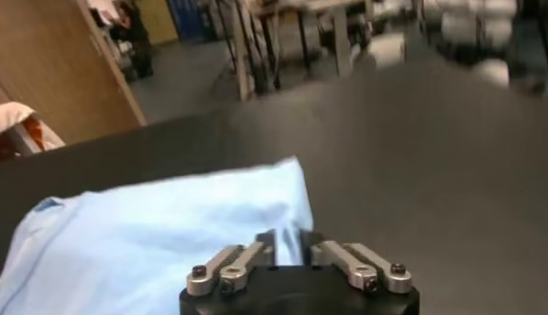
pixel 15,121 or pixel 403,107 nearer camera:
Pixel 403,107.
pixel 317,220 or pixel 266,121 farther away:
Pixel 266,121.
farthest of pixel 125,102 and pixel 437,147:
Pixel 125,102.
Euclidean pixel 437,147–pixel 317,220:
6 in.
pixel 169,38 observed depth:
260 in.
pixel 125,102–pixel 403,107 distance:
75 in.
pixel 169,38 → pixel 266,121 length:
277 in.
